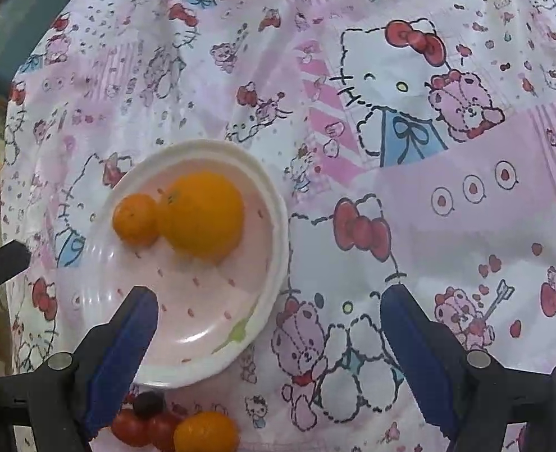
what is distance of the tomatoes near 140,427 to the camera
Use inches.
8.5 inches
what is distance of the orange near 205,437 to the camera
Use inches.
7.2 inches
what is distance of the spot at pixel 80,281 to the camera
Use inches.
11.5 inches
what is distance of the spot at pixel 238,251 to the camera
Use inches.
9.9 inches
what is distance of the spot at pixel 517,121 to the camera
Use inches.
7.0 inches
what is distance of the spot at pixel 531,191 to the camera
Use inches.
6.7 inches
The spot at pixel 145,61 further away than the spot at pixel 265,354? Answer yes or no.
yes
